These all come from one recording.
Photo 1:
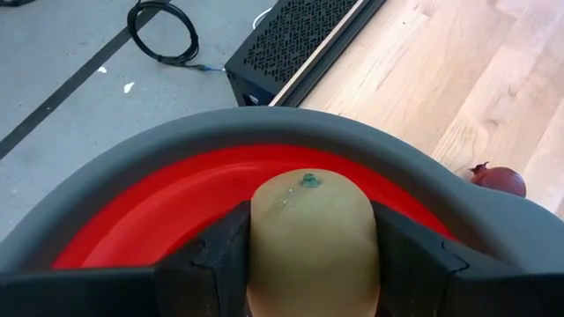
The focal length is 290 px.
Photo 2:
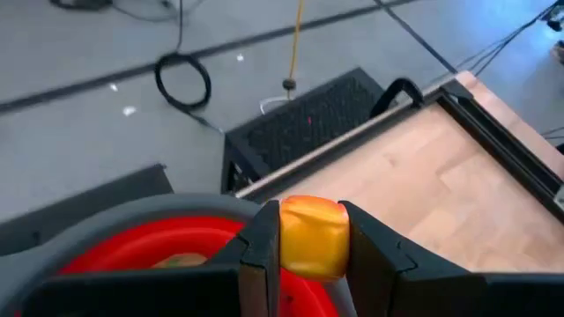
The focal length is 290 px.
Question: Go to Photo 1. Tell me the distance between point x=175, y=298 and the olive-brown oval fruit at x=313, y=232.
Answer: 1.7 inches

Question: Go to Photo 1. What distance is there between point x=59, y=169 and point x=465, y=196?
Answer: 60.3 inches

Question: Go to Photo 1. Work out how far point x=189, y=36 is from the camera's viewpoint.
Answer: 54.2 inches

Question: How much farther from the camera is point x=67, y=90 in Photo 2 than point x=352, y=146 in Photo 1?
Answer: 51.2 inches

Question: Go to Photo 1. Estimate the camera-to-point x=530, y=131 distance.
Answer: 13.2 inches

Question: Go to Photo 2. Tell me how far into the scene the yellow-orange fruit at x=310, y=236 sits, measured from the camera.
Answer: 3.4 inches

